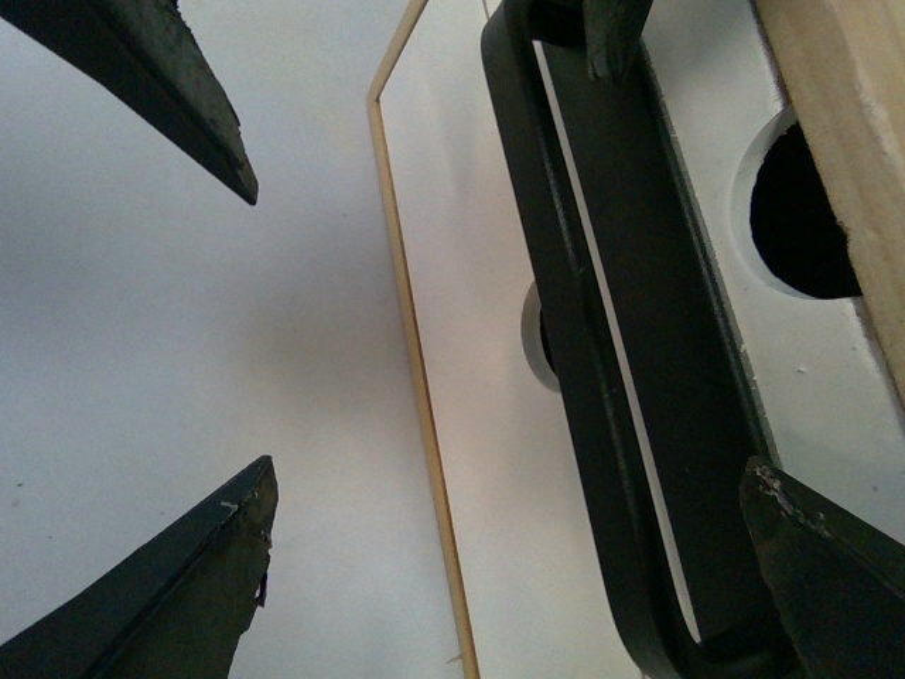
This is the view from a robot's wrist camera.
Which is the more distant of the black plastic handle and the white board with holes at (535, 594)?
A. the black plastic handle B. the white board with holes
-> B
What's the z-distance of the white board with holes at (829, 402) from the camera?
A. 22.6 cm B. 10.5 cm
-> B
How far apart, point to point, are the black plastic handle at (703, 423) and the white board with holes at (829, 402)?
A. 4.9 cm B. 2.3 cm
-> B
